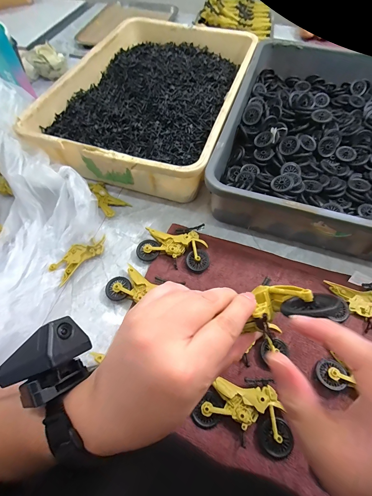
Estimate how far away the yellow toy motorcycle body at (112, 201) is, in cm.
47.8
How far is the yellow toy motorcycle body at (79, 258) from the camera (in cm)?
41.4
